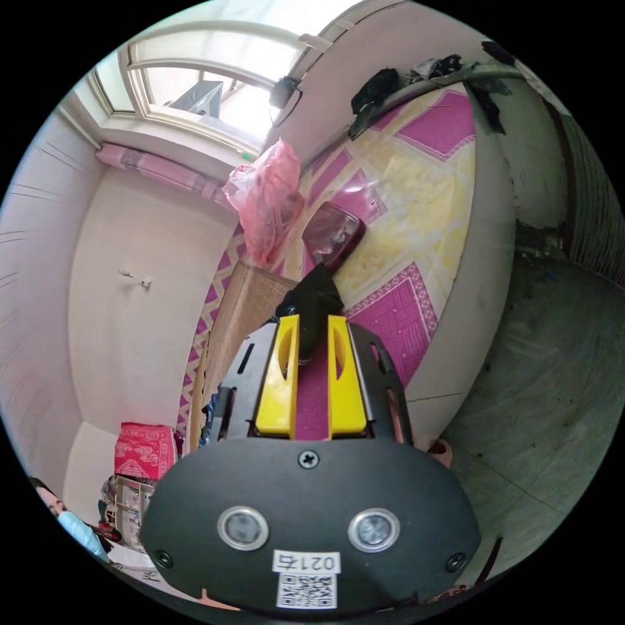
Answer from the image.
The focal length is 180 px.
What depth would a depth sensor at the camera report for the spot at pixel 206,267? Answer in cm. Roughly 222.7 centimetres from the viewpoint.
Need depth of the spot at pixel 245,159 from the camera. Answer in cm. 120.4 centimetres or so.
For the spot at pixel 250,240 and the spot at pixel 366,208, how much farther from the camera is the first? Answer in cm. by 35.4 centimetres
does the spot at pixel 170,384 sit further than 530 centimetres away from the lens no
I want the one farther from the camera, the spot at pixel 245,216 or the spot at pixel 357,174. The spot at pixel 245,216 lies farther out.
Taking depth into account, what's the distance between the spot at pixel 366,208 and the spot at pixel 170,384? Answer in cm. approx 358.6 centimetres
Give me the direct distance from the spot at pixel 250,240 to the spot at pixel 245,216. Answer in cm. roughly 10.3 centimetres
